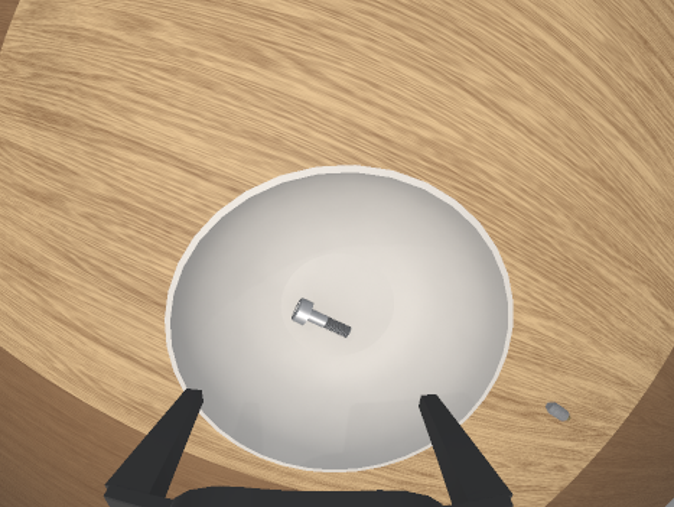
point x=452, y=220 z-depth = 16.2cm.
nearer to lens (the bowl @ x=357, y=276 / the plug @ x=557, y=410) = The bowl.
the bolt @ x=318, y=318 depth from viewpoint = 20.5cm.
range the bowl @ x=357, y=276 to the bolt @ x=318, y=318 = 3.4cm.
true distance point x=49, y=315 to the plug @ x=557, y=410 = 44.5cm.
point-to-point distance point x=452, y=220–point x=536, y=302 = 12.4cm.
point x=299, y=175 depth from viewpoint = 13.7cm.
